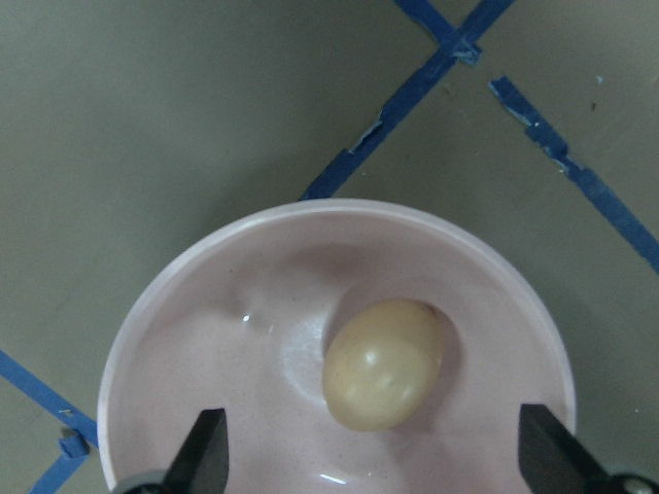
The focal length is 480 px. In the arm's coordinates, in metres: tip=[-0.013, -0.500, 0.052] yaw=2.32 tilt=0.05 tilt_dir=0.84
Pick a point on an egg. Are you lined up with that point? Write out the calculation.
Egg: pixel (383, 359)
Where the gripper would land: (364, 390)
Offset right in the picture ≈ 0.008 m
Offset up in the picture ≈ 0.012 m
Picture right, in the arm's axes = (cos(yaw), sin(yaw)) = (cos(2.32), sin(2.32)) = (-0.681, 0.732)
Picture up, in the arm's axes = (-sin(yaw), cos(yaw)) = (-0.732, -0.681)
Move = offset right · picture right + offset up · picture up = 0.008 · (-0.681, 0.732) + 0.012 · (-0.732, -0.681) = (-0.014, -0.002) m
Goal = tip + move = (-0.013, -0.500) + (-0.014, -0.002) = (-0.027, -0.502) m
Length of the move = √((-0.014)² + (-0.002)²) = 0.014 m
Lined up (within 0.02 m)? 0.014 < 0.02, so yes
